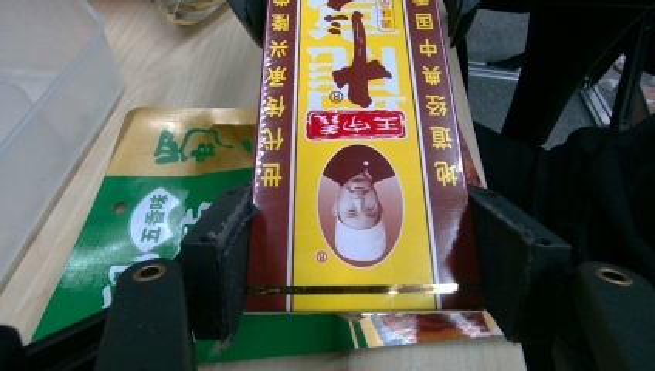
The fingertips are 3.0 in off the table.
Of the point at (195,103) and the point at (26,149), the point at (195,103) is lower.
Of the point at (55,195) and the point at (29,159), the point at (55,195) is lower.
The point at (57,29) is 1.5 in above the table.
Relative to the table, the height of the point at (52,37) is 1.3 in.
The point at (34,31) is 1.5 in above the table.
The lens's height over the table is 6.8 in.
